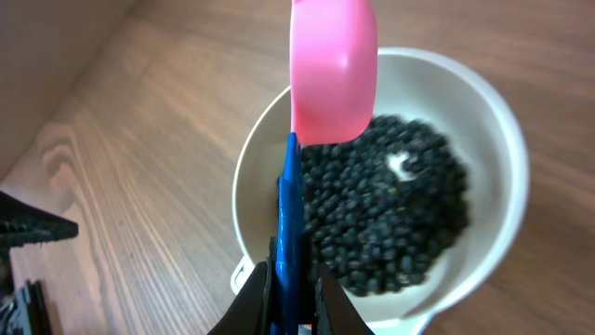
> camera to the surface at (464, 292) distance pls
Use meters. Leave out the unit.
0.129
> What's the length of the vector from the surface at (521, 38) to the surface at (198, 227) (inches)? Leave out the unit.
14.6
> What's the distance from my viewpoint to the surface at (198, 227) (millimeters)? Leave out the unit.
357
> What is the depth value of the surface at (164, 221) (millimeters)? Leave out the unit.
389
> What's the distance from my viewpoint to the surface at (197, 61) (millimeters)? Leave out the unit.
484
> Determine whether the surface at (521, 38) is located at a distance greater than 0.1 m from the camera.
yes
